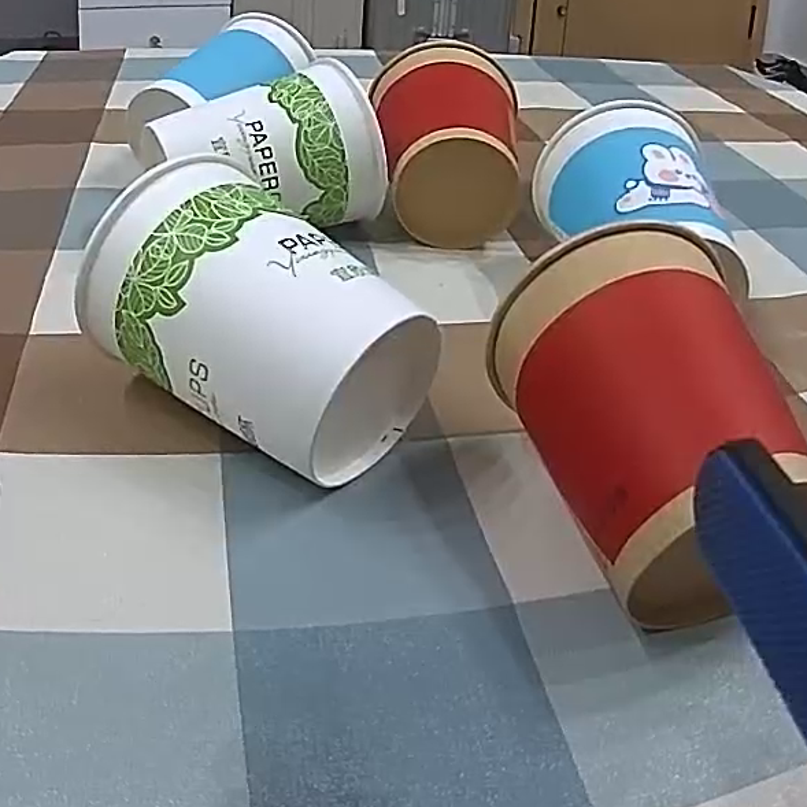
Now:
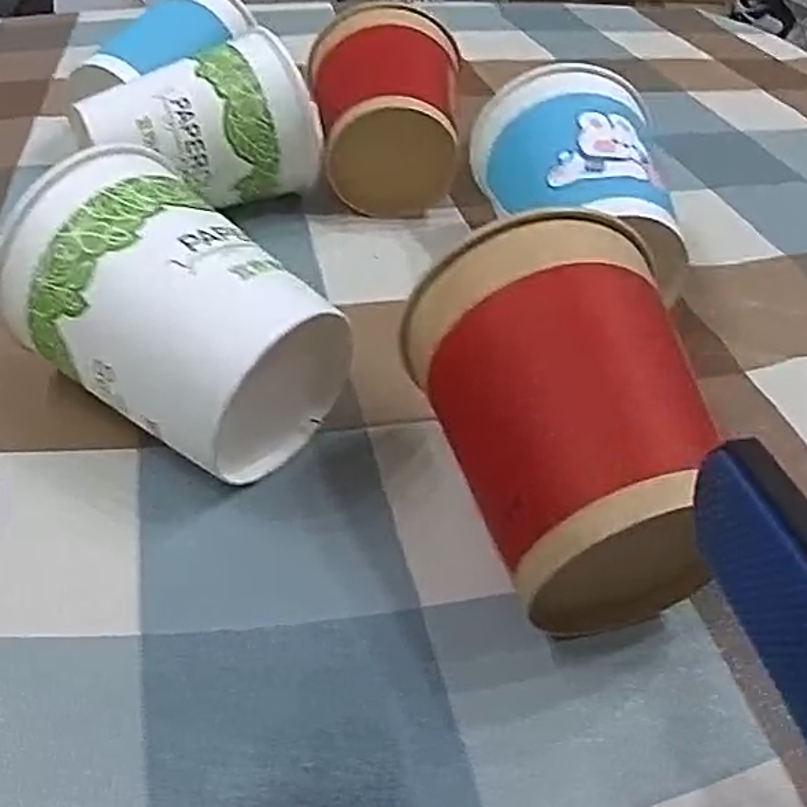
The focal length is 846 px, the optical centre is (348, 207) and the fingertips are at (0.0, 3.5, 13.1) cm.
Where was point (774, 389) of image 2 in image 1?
out of view
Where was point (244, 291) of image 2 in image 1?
[344, 292]
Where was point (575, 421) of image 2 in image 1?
[664, 423]
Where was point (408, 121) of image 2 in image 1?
[475, 152]
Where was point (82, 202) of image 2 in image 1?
[177, 204]
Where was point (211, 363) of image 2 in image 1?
[311, 362]
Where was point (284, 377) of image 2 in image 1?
[378, 380]
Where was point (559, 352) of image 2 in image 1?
[648, 356]
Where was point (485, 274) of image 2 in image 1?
[574, 281]
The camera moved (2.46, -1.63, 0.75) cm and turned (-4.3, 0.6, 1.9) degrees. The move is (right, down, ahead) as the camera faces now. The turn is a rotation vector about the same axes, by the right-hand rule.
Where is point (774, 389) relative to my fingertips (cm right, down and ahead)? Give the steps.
In image 1: out of view, so can't triangulate
Depth by eye ≈ 27.7 cm
Right of the camera ≈ 15.7 cm
Down from the camera ≈ 6.7 cm
From the fingertips = (right, down, depth) - fingertips = (15.7, 6.7, 27.7) - (0.0, 3.5, 13.1) = (15.7, 3.2, 14.6) cm
Between the fingers? no
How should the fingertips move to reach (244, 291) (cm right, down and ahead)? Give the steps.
In image 1: (344, 292)
Lens distortion: small
Without the rotation = (344, 292) rotated by (4.3, -0.6, -1.9) degrees = (337, 228)
Parallax in x = 337 - 244 = 93 px
Pixels from centre = 337 - 348 = -11 px
Depth = (focal length * move right - pixels from centre * move ahead) / parallax = (846 * 2.46 - (-11) * 0.75) / 93 = (2081.16 - (-8.25)) / 93 = 2089.41 / 93 = 22.5 cm
Right of the camera = (x - centre x) * depth / focal length = (244 - 348) * 22.5 / 846 = -2.8 cm
Down from the camera = (y - centre y) * depth / focal length = (291 - 207) * 22.5 / 846 = 2.2 cm
From the fingertips = (right, down, depth) - fingertips = (-2.8, 2.2, 22.5) - (0.0, 3.5, 13.1) = (-2.8, -1.3, 9.4) cm
Between the fingers? no
